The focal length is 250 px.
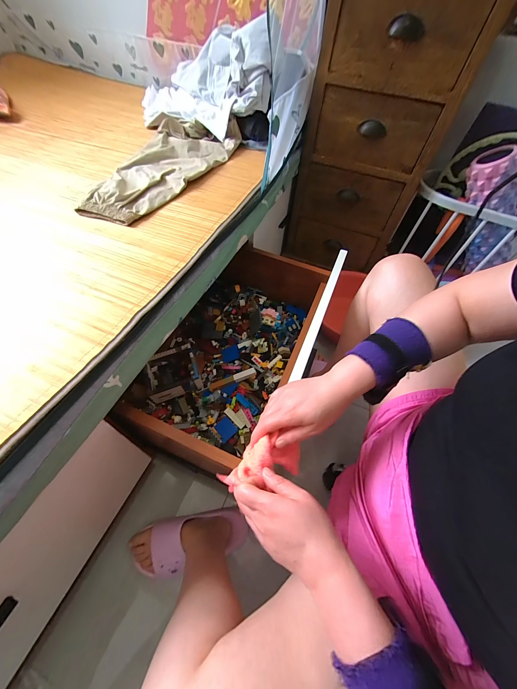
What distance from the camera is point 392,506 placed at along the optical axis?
344mm

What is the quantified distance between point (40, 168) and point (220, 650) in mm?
1026

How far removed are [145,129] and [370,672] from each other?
4.220 feet

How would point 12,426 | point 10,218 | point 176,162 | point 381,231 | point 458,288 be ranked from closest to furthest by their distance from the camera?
point 12,426, point 458,288, point 10,218, point 176,162, point 381,231

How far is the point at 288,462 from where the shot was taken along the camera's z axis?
362mm

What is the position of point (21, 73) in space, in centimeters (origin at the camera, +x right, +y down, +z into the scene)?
(-99.3, -113.5, 106.3)

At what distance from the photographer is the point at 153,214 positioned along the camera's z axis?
54.9 centimetres

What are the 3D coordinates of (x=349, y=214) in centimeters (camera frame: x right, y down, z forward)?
(31.8, -45.1, 88.3)

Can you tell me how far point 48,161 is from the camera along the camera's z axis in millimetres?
695

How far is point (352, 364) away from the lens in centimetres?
36.1

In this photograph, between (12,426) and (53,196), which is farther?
(53,196)

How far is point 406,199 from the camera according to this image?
0.81 meters

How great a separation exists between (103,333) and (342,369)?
34.8 cm

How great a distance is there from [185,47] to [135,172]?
67.6cm

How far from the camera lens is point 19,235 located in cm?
49.1

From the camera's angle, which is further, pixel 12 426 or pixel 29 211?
pixel 29 211

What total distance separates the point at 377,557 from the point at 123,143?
3.805 ft

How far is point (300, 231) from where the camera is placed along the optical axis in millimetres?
992

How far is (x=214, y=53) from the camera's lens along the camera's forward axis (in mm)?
751

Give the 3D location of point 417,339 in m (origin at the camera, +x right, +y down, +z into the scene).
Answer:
(0.219, -0.007, 0.348)

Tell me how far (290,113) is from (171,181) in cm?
38.1

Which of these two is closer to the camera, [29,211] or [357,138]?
[29,211]

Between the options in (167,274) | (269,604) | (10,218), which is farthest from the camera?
(10,218)
